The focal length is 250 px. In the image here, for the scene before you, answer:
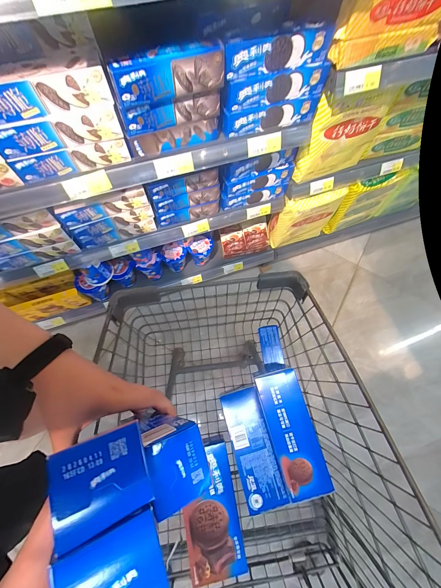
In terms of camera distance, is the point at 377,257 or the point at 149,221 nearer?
the point at 149,221

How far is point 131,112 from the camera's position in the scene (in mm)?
447

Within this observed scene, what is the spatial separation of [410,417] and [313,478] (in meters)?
0.84

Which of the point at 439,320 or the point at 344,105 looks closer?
the point at 344,105

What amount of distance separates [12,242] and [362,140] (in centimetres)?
98.3

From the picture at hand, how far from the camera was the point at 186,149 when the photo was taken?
21.71 inches

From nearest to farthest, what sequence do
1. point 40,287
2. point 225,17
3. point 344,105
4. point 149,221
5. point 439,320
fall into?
point 225,17 → point 344,105 → point 149,221 → point 40,287 → point 439,320

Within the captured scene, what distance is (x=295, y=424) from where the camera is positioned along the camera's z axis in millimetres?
493

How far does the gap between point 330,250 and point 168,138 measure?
986mm

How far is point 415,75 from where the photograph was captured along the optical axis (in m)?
0.58

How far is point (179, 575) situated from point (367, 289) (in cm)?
121.0

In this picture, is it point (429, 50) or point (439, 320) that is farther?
point (439, 320)

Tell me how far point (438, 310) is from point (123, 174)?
135.9 centimetres

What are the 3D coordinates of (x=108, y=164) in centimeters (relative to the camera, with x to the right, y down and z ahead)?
(-23.5, -27.3, 52.9)

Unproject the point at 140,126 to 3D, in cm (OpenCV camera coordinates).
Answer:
(-15.1, -31.7, 47.7)

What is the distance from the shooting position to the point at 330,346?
42.86 inches

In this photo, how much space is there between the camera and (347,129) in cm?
65.5

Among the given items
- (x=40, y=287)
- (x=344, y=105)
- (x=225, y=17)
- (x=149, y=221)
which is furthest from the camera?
(x=40, y=287)

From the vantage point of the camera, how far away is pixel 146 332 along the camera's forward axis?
25.23 inches

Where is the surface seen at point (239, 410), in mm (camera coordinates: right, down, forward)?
(42, 253, 547)

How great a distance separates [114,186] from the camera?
55.4 cm

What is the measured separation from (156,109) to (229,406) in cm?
60.8

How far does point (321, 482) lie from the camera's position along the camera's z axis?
1.473 feet
